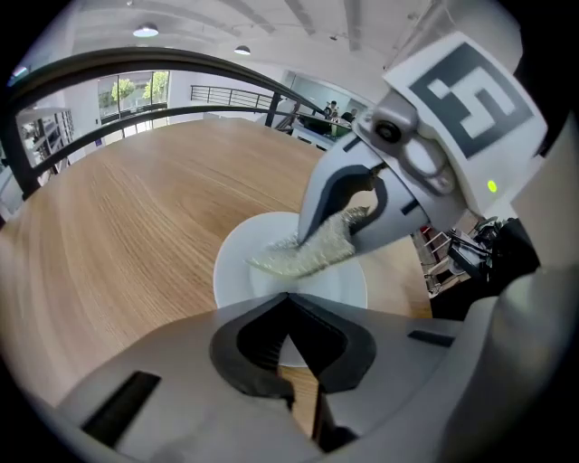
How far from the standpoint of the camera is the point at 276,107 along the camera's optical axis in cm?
91.0

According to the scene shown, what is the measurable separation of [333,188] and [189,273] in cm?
14.3

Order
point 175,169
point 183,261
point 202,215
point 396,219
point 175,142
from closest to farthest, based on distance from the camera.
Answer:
point 396,219 → point 183,261 → point 202,215 → point 175,169 → point 175,142

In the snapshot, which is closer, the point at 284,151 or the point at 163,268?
the point at 163,268

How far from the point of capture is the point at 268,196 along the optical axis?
0.672 ft

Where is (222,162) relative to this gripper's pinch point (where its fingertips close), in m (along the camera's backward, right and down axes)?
(-0.118, -0.131, -0.177)

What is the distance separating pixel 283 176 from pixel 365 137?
18.9cm

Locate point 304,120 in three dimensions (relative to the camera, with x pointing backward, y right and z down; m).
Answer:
(-0.857, 0.124, -0.797)

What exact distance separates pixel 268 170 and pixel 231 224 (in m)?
0.16

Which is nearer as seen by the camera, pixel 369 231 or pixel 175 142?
pixel 369 231

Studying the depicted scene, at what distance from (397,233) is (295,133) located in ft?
3.69

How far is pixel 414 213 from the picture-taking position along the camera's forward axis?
0.07 metres

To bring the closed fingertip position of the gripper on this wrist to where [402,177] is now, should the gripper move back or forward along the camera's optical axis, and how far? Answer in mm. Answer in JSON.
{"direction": "back", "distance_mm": 31}

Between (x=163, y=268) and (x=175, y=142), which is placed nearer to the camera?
(x=163, y=268)

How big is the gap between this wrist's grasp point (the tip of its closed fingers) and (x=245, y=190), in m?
0.16

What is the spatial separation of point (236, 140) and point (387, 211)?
1.274 feet

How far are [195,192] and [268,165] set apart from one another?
6.51 inches

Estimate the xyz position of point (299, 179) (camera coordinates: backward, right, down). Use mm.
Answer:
(-277, 26, -102)

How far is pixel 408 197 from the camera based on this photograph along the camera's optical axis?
78 millimetres

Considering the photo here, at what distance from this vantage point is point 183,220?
0.420 feet

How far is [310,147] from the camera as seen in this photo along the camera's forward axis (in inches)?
19.55

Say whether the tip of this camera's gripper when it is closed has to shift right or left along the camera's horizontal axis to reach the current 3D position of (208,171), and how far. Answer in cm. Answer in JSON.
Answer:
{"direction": "left", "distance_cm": 13.8}

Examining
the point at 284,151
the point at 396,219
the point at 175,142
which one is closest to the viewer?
the point at 396,219

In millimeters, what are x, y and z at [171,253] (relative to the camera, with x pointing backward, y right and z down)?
(-103, -107, 24)

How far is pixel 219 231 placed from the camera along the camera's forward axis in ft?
0.45

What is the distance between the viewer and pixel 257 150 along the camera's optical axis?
1.027ft

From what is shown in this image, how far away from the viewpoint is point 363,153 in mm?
91
